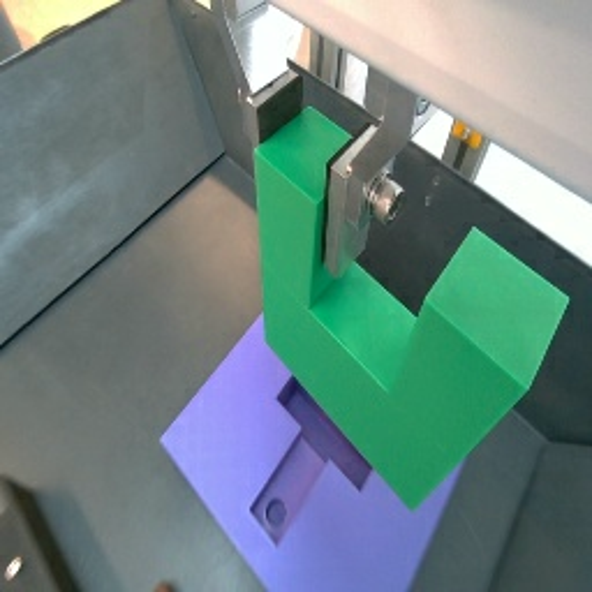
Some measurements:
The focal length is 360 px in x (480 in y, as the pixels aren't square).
[INFO] point <26, 324> distance from lens: 18.1 inches
[INFO] distance camera to point <378, 271>: 19.4 inches
[INFO] point <186, 24> or point <440, 290> farther away: point <186, 24>
